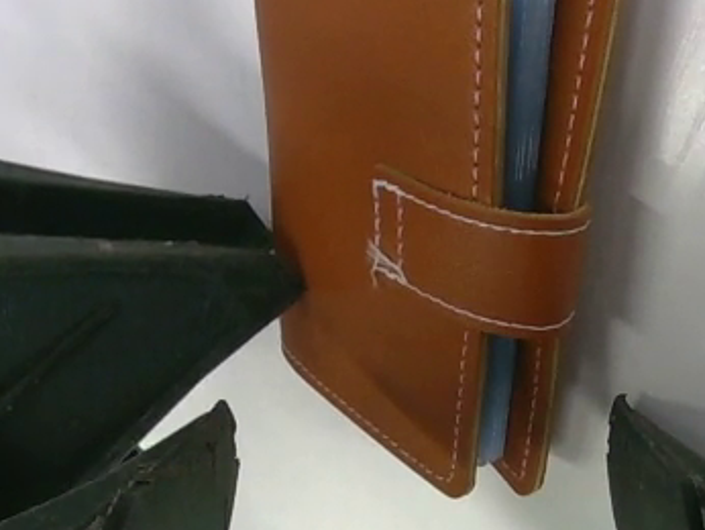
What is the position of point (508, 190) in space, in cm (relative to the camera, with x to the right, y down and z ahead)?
(2.4, -1.1, 12.3)

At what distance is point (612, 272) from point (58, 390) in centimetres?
10.8

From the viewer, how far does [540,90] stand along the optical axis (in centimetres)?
11.7

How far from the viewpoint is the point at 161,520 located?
0.362 feet

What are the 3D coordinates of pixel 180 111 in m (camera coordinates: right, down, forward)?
(-0.045, -0.040, 0.222)

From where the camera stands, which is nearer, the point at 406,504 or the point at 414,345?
the point at 414,345

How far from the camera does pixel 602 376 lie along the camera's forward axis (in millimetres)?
142

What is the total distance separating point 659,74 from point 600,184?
0.82 inches

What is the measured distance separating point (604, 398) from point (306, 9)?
8.7 cm

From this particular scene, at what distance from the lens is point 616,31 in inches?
4.67

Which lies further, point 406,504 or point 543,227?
point 406,504

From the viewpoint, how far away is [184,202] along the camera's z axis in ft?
0.663

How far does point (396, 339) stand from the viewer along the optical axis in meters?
0.150

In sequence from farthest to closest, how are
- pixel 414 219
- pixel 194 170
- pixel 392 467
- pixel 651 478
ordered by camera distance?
1. pixel 194 170
2. pixel 392 467
3. pixel 414 219
4. pixel 651 478

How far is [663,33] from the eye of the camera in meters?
0.113

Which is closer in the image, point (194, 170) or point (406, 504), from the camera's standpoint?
point (406, 504)

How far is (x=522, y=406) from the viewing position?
14.3cm

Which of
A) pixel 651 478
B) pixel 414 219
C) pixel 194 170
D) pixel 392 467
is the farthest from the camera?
pixel 194 170

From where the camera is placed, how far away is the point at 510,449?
5.89 inches

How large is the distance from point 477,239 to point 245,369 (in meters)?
0.137

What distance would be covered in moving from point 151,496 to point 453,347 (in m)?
0.055

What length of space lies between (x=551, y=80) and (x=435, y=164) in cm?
2.2

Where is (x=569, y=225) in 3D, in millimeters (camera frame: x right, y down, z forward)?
(33, -6, 118)
